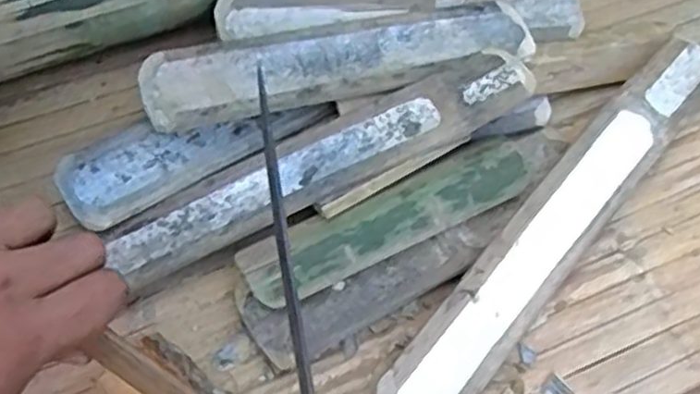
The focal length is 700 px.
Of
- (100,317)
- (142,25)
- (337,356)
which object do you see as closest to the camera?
(100,317)

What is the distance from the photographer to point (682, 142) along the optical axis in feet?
1.95

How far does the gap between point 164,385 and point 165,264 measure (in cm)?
19.3

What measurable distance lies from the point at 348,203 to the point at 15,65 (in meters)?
0.28

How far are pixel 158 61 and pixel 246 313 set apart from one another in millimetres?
197

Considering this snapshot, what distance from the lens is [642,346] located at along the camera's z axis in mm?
513

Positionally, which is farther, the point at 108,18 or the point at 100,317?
the point at 108,18

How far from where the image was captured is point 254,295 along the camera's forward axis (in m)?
0.49

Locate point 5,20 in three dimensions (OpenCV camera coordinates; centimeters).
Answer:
(-24.9, -12.7, 51.5)

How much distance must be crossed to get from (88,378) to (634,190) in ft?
1.44

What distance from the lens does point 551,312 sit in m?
0.52

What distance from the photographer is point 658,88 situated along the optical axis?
0.58 m

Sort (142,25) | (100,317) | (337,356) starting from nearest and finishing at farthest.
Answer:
1. (100,317)
2. (337,356)
3. (142,25)

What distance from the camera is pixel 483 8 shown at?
590 millimetres

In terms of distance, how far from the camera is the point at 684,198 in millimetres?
570

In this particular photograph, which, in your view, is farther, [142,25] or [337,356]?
[142,25]

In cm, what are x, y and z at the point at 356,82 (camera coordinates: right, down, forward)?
(0.5, -8.8, 54.2)

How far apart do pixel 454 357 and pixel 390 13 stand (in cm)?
27.8

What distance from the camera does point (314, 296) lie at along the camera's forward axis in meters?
0.50

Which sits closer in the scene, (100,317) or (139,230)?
(100,317)

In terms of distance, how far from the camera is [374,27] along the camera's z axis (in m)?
0.56

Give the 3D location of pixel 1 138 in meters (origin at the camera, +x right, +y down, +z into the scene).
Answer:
(-0.274, -0.046, 0.561)

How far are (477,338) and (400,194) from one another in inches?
4.56
